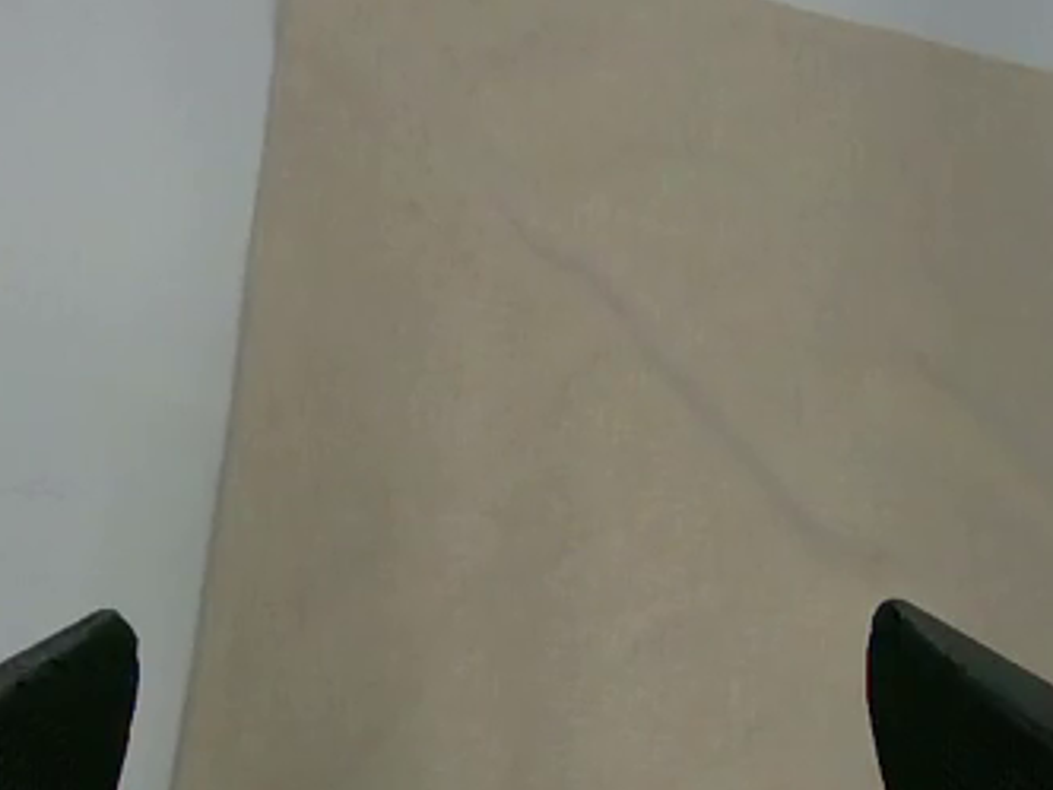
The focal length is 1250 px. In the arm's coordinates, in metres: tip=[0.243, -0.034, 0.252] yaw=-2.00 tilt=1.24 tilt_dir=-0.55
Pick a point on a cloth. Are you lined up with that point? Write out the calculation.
Cloth: at (693, 318)
Where the gripper would land, going straight down: (228, 787)
Offset right in the picture ≈ 0.161 m
Offset up in the picture ≈ 0.176 m
Picture right, in the arm's axes = (cos(yaw), sin(yaw)) = (cos(-2.00), sin(-2.00)) = (-0.416, -0.909)
Picture up, in the arm's axes = (-sin(yaw), cos(yaw)) = (0.909, -0.416)
Move = offset right * picture right + offset up * picture up = 0.161 * (-0.416, -0.909) + 0.176 * (0.909, -0.416) = (0.093, -0.220) m
Target = tip + move = (0.243, -0.034) + (0.093, -0.220) = (0.336, -0.254) m
Distance to move = sqrt(0.093^2 + (-0.220)^2) = 0.239 m
Lined up (within 0.02 m)? 0.239 >= 0.02, so no
